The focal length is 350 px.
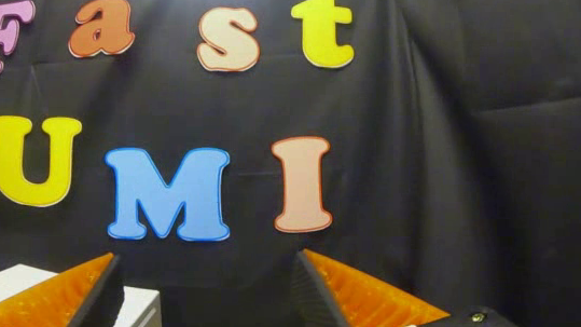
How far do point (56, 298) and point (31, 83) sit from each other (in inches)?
41.28

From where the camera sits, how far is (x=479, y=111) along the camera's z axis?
0.731 metres

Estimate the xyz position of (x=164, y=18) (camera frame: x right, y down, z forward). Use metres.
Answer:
(-0.376, -0.504, 0.925)

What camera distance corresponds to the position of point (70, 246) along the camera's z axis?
790 millimetres

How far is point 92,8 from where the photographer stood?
0.871 meters

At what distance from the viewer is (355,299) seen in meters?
0.118

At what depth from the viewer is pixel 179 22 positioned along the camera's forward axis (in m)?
0.932

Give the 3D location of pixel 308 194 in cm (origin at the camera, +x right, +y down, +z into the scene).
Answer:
(5.1, 9.5, 92.1)

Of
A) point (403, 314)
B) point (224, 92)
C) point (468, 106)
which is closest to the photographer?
point (403, 314)

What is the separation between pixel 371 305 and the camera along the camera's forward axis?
0.367 ft

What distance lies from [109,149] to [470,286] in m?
1.005

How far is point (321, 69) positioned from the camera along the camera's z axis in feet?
3.255

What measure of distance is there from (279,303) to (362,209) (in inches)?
14.15

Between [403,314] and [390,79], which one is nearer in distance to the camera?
[403,314]

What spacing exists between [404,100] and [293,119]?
0.348 metres

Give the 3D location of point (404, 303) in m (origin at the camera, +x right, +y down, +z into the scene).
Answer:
(0.043, 0.057, 0.111)

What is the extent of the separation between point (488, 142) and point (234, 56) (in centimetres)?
73.8

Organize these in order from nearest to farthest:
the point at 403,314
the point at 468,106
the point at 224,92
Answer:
the point at 403,314 < the point at 468,106 < the point at 224,92

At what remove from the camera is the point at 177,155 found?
2.871ft

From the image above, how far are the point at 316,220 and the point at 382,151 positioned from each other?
0.935 feet

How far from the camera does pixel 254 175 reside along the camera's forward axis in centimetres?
90.5

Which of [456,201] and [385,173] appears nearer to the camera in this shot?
[456,201]
